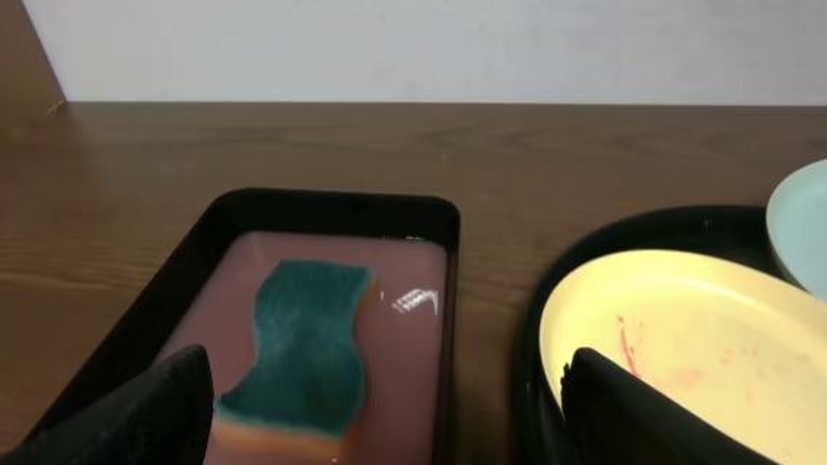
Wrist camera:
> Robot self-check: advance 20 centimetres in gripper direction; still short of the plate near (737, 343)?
No
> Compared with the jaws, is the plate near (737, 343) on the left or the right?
Right
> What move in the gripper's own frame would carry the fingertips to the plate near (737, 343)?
Right: 20.5 centimetres, down: 12.2 centimetres and forward: 14.1 centimetres
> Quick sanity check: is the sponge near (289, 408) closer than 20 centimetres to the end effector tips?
Yes
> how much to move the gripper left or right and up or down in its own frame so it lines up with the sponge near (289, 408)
Left: 4.7 centimetres and down: 11.6 centimetres
